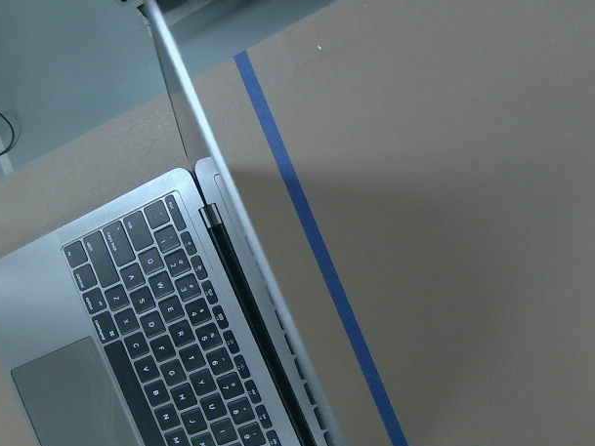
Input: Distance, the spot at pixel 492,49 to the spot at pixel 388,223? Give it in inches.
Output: 5.1 in
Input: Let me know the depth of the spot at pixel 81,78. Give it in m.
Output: 1.300 m
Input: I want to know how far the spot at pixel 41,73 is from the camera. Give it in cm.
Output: 133.1 cm
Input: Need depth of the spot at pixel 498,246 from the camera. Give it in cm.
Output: 29.2 cm
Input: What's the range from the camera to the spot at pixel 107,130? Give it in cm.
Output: 34.9 cm
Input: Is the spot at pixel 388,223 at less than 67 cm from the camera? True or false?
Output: true
